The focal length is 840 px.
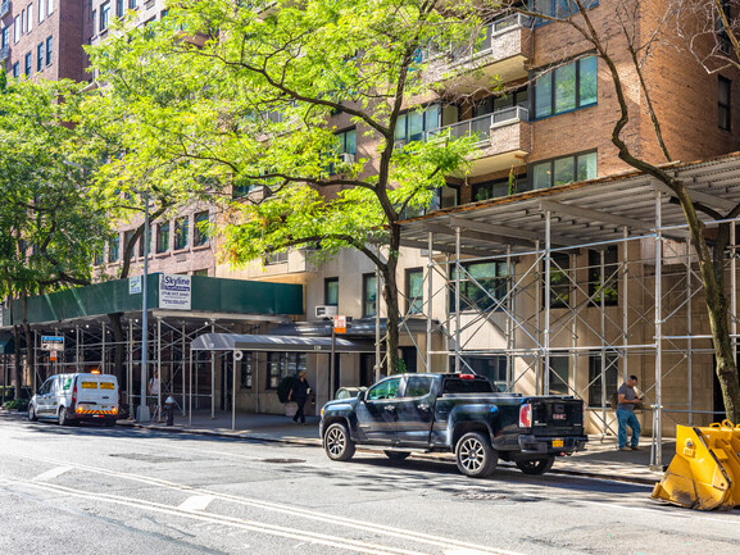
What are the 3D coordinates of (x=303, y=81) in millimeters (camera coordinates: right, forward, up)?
(-1614, 20369, 4749)

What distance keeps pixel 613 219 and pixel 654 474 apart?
659 cm

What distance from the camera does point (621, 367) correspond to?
22638 millimetres

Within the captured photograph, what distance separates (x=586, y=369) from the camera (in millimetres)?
23555

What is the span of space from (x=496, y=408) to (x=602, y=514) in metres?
3.91

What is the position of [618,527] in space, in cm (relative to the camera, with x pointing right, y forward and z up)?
(284, 954, -285)

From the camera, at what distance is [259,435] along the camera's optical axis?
24173mm

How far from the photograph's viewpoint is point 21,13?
215 ft

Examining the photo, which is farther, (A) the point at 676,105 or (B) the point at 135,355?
(B) the point at 135,355

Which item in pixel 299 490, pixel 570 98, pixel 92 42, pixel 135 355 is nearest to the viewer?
pixel 299 490

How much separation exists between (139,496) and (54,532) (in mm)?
2513

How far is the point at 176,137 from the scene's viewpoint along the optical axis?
2040 cm

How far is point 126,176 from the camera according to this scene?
68.8ft

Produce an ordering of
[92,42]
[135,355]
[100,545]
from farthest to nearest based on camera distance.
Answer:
[92,42], [135,355], [100,545]

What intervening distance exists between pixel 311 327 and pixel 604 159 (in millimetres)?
11875

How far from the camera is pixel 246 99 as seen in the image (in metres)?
20.4

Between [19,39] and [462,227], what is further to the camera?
[19,39]

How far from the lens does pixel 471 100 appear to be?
28.7 m

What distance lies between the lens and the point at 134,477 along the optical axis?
13.5m

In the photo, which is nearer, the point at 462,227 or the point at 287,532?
the point at 287,532

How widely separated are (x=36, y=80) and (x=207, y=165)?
4529 cm

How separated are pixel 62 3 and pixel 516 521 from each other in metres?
57.0

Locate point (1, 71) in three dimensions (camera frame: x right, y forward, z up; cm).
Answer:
(-1831, 4208, 1027)
